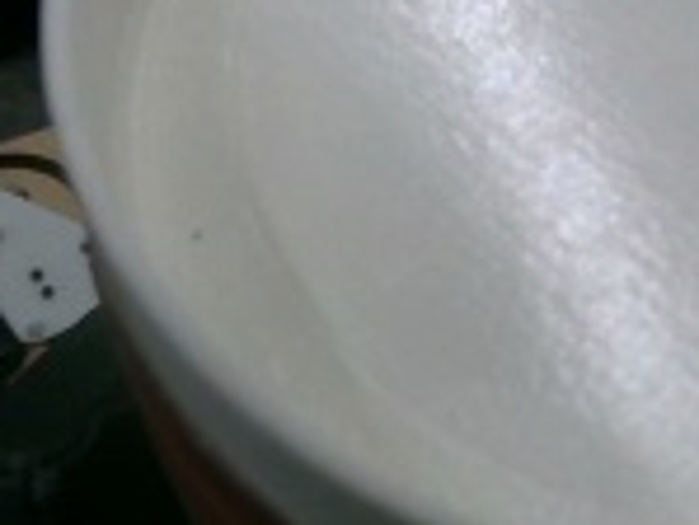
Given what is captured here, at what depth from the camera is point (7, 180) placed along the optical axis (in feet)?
2.270

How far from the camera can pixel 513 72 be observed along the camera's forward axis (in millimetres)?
79

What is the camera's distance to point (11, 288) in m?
0.385

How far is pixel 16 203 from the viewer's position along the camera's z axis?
0.392 metres

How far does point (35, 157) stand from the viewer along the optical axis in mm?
697

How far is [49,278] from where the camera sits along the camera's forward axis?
0.394 m

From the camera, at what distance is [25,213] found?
15.45 inches
